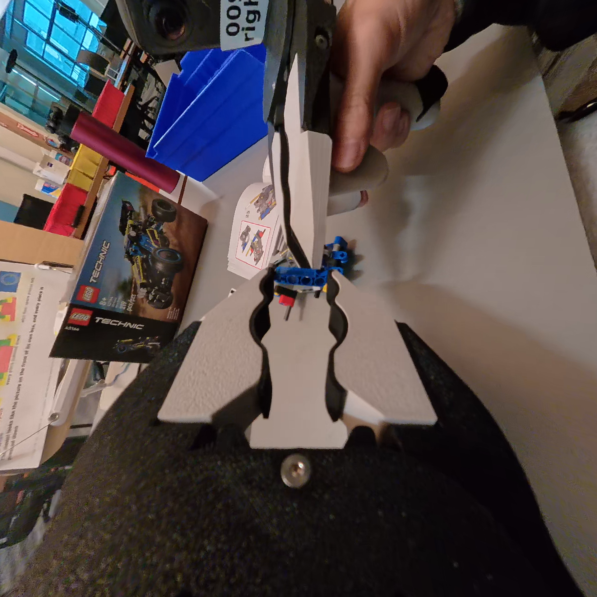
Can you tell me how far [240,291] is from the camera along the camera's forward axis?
11.3 cm

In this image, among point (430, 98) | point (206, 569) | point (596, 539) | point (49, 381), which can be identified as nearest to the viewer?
point (206, 569)

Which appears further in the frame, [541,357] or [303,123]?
[541,357]

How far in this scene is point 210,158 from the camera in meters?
0.459

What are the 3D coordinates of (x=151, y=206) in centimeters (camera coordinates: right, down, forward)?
(-22.2, -14.0, 37.9)

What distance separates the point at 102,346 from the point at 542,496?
1.459ft

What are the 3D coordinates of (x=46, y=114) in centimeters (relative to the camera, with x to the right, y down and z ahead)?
(-469.6, -342.3, 466.1)

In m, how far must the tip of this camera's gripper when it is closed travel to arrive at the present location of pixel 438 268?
0.109

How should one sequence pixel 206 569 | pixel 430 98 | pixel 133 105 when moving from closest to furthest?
pixel 206 569, pixel 430 98, pixel 133 105

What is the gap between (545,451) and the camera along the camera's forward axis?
0.420 ft

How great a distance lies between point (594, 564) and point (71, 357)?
1.537ft

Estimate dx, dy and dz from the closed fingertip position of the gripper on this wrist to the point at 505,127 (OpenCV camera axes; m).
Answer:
(0.151, -0.110, 0.030)

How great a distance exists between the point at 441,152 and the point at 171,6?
204 mm

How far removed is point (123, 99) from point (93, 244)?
2.101m

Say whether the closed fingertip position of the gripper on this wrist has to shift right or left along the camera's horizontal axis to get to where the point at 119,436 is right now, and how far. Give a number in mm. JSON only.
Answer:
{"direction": "left", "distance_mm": 42}

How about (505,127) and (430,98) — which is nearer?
(430,98)

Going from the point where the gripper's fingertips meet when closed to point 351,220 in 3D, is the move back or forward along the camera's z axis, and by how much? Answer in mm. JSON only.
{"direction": "forward", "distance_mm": 97}

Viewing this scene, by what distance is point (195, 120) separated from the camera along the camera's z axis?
381mm

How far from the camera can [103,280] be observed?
1.103 feet

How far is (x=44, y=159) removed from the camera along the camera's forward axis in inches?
66.22

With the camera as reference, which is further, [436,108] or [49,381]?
[49,381]

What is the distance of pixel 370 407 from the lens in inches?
2.59

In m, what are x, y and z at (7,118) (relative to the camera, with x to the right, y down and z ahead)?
(-4.985, -3.096, 4.297)

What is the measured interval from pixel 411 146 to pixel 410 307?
15.1cm

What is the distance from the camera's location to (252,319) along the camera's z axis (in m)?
0.096

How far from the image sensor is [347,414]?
7.1 centimetres

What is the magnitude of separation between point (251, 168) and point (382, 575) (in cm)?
46.0
